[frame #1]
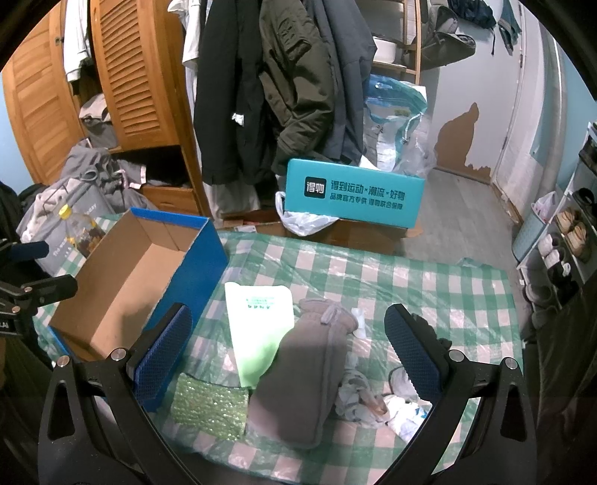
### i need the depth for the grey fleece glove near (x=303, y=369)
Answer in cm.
approximately 26.1 centimetres

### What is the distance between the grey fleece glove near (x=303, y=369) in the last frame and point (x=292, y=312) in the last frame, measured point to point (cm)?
approximately 11.1 centimetres

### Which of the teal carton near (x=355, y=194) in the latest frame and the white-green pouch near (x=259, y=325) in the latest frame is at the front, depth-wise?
the white-green pouch

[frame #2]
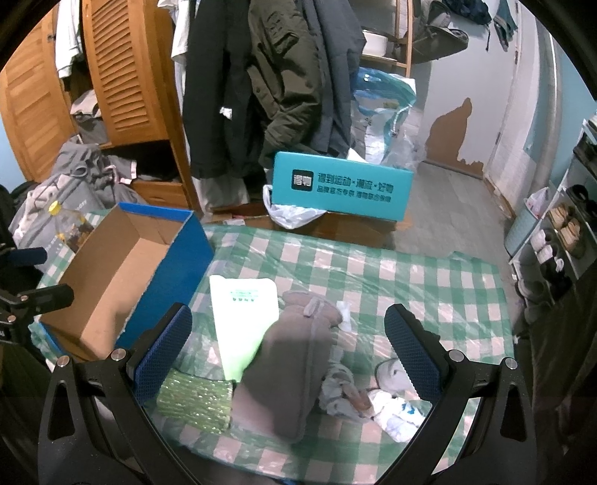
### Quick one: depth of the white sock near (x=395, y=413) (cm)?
approximately 20.7 centimetres

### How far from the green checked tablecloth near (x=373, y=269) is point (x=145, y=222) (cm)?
approximately 45.1 centimetres

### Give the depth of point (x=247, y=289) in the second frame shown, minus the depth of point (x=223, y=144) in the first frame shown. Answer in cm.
-21.9 centimetres

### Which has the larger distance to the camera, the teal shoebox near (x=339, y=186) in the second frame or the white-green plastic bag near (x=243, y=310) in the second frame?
the teal shoebox

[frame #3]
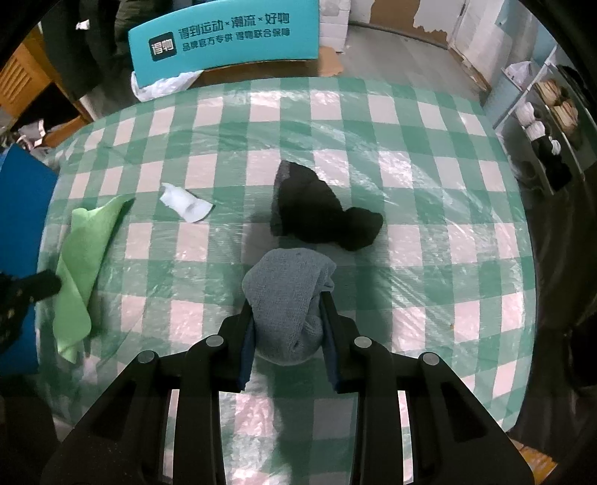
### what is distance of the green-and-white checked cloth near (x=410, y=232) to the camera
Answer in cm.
approximately 17.5 centimetres

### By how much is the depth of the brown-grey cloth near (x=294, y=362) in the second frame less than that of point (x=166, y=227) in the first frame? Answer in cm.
13.7 centimetres

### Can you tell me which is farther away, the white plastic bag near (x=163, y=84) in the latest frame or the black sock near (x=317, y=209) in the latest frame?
the white plastic bag

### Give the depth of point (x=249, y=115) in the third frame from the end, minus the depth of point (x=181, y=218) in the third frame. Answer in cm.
36.0 centimetres

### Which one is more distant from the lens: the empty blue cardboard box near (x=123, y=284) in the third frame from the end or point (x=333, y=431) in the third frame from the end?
the empty blue cardboard box near (x=123, y=284) in the third frame from the end

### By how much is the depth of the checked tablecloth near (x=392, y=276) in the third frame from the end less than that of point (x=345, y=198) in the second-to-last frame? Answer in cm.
16.4 centimetres

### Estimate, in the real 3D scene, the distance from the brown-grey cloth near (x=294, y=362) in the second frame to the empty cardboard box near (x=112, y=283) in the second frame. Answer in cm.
approximately 41.0 centimetres

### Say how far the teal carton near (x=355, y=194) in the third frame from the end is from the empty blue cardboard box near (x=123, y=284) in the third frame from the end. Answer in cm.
approximately 57.5 centimetres

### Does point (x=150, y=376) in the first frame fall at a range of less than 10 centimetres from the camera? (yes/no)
yes

